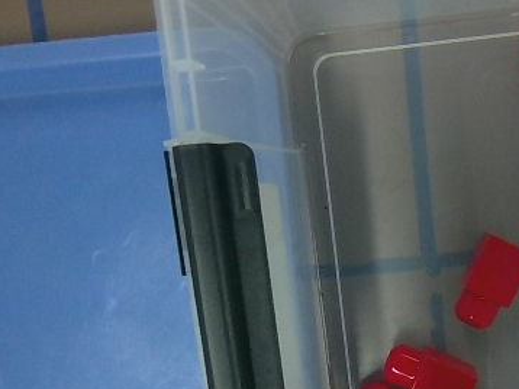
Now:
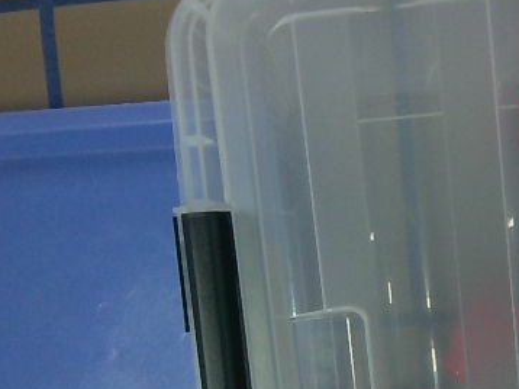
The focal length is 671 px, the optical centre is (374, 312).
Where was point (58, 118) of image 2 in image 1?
[43, 52]
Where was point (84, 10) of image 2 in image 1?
out of view
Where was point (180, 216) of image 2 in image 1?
[171, 150]
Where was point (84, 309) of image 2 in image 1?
[80, 258]
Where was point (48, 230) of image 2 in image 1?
[38, 174]
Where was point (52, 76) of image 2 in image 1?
[35, 8]
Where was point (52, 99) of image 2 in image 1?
[36, 32]
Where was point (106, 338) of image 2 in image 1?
[104, 288]
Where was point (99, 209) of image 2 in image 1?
[90, 152]
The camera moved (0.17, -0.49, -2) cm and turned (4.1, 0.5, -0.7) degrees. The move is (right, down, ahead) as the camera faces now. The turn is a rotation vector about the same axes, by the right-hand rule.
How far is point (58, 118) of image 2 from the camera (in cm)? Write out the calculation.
Match in image 1: (43, 52)
Lens distortion: small
Corrected for the turn = (43, 52) rotated by (-4.1, -0.5, 0.7) degrees = (47, 101)
Disparity in y = 101 - 118 = -17 px
Pixels from centre = 101 - 312 = -211 px
Depth = (focal length · move down - pixels from centre · move ahead) / disparity = (671 · (-0.49) - (-211) · (-2)) / (-17) = (-328.79 - 422) / (-17) = -750.79 / (-17) = 44.2 cm
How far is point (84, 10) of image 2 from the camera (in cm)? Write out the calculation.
Match in image 1: out of view, so can't triangulate
Depth by eye ≈ 45.7 cm
